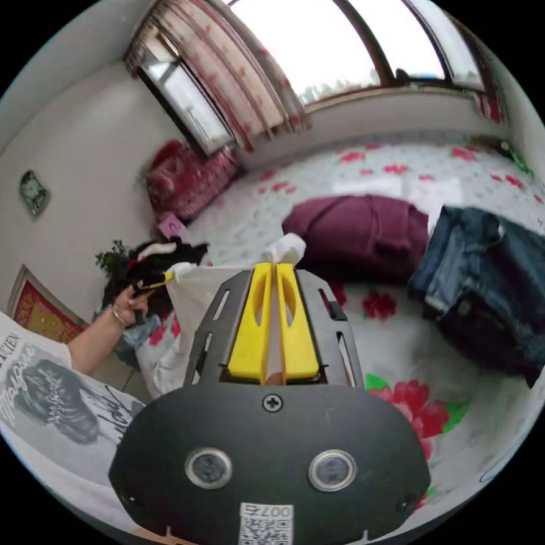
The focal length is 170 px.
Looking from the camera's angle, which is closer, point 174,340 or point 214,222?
point 174,340

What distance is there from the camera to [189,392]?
0.046m

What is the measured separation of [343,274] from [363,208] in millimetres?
238

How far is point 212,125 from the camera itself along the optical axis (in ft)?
5.632

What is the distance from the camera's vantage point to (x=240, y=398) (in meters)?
0.046

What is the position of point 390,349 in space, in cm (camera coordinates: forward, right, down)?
(36.2, 30.1, 19.6)

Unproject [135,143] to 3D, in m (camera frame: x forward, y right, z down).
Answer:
(1.437, -1.763, -1.665)

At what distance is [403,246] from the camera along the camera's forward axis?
0.377 m

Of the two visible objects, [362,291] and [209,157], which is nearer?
[362,291]

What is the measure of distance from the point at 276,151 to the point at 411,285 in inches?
82.54

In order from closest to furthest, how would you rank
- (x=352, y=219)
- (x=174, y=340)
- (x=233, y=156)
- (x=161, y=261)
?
(x=352, y=219) < (x=174, y=340) < (x=161, y=261) < (x=233, y=156)

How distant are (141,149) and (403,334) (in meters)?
2.931

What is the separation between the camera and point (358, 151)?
1175 millimetres

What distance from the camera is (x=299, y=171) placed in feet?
4.484

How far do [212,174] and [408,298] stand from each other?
89.00 inches

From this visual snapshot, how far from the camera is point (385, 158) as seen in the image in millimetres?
942

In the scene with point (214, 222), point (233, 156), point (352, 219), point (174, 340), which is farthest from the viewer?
point (233, 156)

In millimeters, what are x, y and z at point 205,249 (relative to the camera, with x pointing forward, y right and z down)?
(1178, -476, -163)

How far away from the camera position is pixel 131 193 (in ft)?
5.415

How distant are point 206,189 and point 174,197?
0.407 meters

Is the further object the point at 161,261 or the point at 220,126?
the point at 220,126

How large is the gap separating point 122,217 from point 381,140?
3.039m

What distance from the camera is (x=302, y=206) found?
2.122 ft
